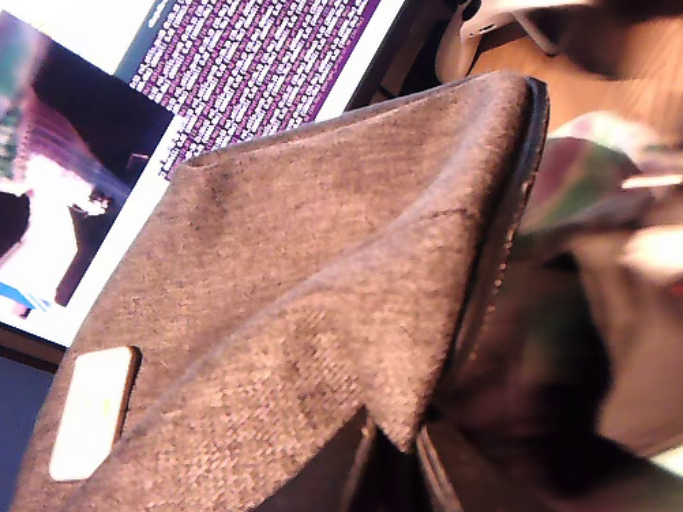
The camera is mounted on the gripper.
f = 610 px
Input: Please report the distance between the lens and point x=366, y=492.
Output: 10.2 cm
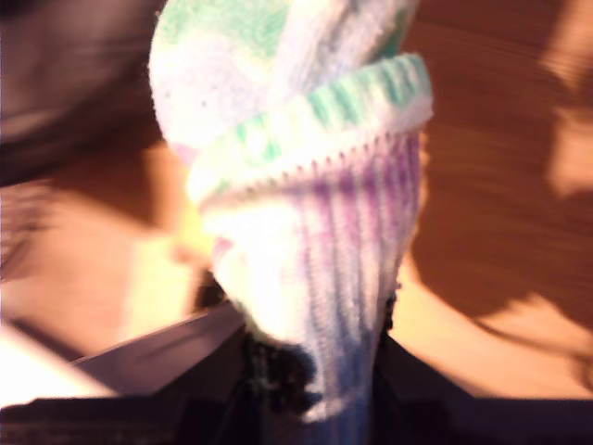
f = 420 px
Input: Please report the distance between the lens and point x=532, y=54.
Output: 21.1 cm
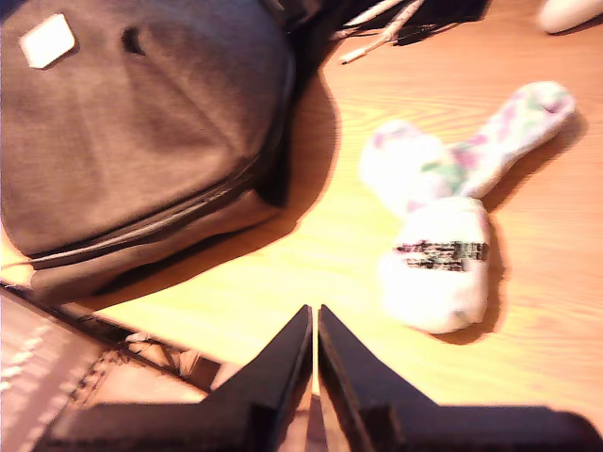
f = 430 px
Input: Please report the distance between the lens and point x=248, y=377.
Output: 8.7 cm
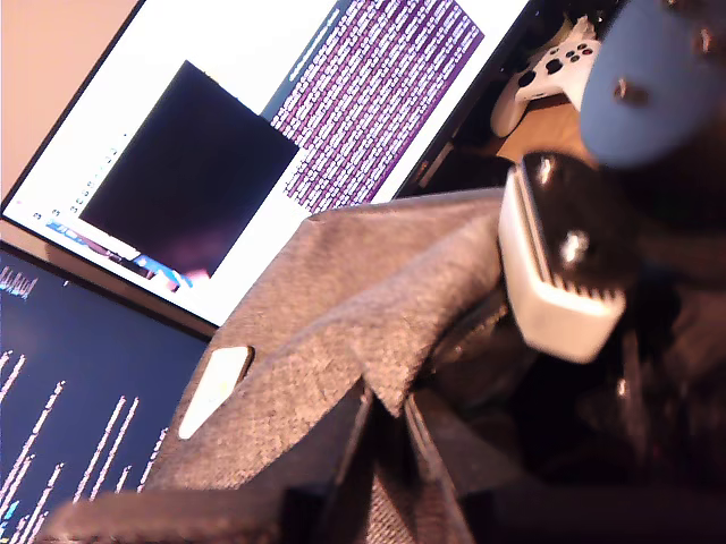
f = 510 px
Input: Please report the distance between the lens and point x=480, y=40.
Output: 57.3 cm
